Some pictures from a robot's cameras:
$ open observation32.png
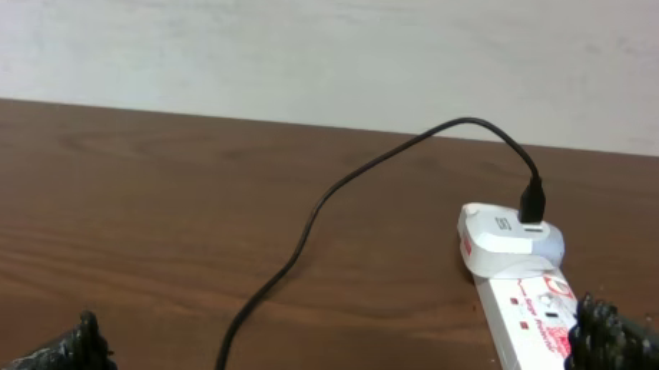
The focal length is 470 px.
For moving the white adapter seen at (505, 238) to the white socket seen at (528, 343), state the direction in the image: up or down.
down
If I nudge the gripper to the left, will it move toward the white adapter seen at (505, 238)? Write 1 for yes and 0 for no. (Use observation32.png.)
0
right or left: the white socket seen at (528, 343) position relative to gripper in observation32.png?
right
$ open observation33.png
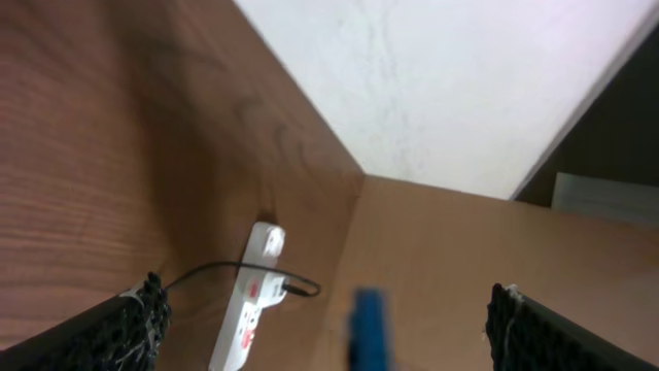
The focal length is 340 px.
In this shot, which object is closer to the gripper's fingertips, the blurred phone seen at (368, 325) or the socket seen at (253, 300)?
the blurred phone
